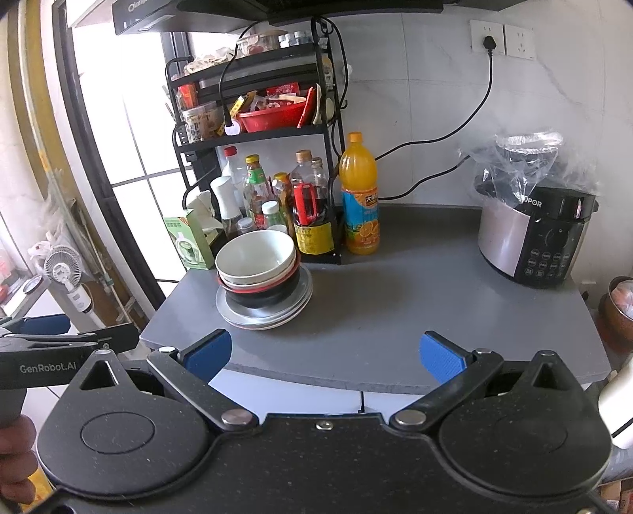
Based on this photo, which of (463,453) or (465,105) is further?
(465,105)

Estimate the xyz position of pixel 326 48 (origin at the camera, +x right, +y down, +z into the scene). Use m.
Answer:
(0.005, -0.495, 0.555)

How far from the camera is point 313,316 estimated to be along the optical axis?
57.6 centimetres

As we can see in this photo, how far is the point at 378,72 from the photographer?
59.4 cm

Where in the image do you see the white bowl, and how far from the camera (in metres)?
(255,254), 0.600 metres

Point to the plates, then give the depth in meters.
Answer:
(265, 313), 0.535 meters

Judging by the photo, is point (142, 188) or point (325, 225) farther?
point (142, 188)

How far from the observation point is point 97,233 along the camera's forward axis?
118.3cm

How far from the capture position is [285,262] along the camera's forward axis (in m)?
0.516

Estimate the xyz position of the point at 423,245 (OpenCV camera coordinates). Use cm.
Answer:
(25.0, -3.9, 71.3)

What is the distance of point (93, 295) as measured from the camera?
3.853 feet

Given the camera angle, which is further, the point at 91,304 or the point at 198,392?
the point at 91,304

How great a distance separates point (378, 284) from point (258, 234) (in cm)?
27.4

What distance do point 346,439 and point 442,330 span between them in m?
0.509

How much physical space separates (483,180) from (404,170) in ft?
0.824

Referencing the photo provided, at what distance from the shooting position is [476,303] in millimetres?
538

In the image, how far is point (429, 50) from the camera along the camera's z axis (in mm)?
527

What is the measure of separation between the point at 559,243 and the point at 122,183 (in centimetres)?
143.9

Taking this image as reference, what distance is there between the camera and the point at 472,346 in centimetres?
46.1
